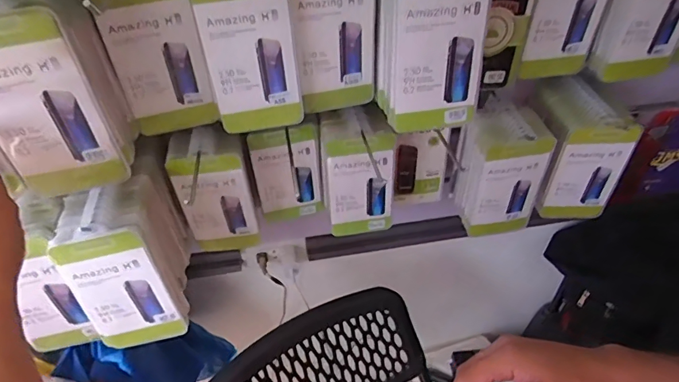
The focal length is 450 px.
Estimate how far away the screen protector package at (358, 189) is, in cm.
61.0
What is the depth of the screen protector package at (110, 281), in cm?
49.3
